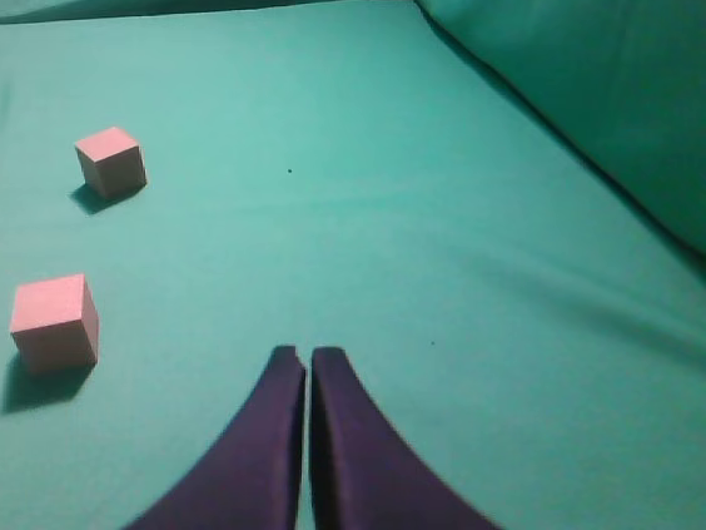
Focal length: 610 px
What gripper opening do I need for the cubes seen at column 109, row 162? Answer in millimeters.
41 millimeters
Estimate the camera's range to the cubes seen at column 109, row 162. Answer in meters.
0.380 meters
